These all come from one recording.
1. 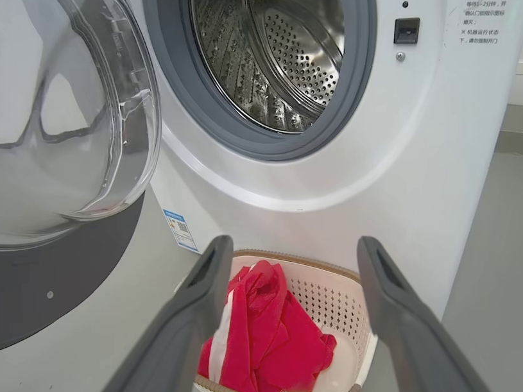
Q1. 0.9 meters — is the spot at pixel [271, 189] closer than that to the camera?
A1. yes

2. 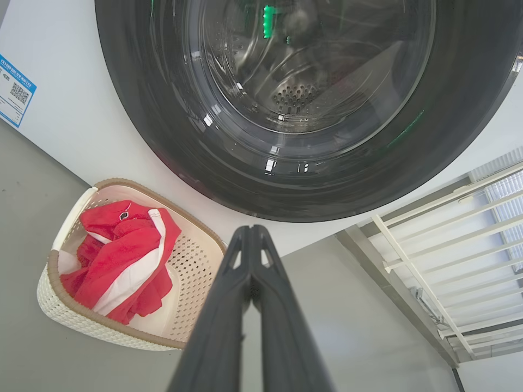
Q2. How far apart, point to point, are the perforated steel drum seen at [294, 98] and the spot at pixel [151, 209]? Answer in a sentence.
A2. The distance of the perforated steel drum seen at [294, 98] from the spot at pixel [151, 209] is about 0.295 meters.

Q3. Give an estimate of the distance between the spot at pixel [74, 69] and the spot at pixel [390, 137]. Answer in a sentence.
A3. As the crow flies, the spot at pixel [74, 69] to the spot at pixel [390, 137] is 0.473 meters.

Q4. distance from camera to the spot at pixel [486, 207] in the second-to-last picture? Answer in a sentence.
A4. The range from the camera to the spot at pixel [486, 207] in the second-to-last picture is 0.774 meters.

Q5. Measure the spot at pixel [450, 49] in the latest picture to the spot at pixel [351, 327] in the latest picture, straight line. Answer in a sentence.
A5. The Euclidean distance from the spot at pixel [450, 49] in the latest picture to the spot at pixel [351, 327] in the latest picture measures 1.181 meters.

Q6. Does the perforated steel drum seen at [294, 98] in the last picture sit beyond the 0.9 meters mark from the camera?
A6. no

